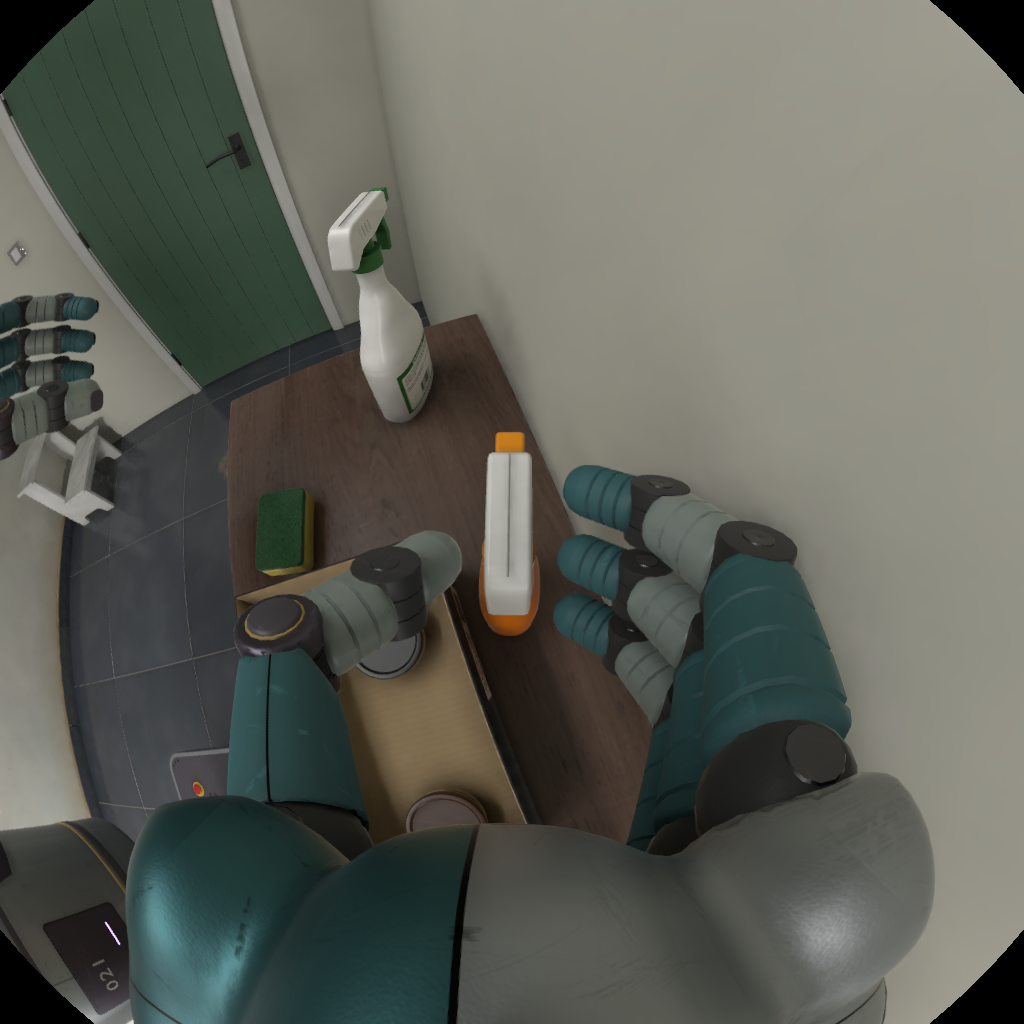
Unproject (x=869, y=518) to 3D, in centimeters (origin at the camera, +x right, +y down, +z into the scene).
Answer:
(11.1, 0.2, 8.8)

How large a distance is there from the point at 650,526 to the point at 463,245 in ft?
1.79

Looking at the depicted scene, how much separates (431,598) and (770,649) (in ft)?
0.46

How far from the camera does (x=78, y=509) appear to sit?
1.18 metres

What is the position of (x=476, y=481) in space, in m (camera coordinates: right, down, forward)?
(-0.041, -0.035, 0.455)

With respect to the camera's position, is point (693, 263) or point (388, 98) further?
point (388, 98)

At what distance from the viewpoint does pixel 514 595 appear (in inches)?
7.82

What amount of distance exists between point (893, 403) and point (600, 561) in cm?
13.7

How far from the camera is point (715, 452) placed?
16.2 cm

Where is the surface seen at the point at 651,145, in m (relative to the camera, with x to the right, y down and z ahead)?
(0.058, -0.152, 0.108)

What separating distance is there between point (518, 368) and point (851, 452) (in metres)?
0.40

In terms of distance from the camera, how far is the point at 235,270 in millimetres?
1139

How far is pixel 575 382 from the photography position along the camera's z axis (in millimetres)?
298

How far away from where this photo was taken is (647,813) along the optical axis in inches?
3.87

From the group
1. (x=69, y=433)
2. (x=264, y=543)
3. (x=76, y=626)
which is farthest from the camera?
(x=69, y=433)

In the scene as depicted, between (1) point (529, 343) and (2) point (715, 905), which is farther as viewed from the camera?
(1) point (529, 343)

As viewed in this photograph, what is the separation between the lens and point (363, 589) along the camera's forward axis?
0.14 m

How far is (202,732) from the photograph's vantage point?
39.41 inches

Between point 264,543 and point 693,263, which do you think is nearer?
point 693,263

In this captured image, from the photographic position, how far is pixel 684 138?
0.09m

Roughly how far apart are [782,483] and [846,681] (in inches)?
3.28

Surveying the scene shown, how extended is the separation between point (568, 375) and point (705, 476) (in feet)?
0.55

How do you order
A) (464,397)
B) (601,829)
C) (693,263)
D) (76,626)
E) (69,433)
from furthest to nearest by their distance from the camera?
(69,433) → (76,626) → (464,397) → (601,829) → (693,263)
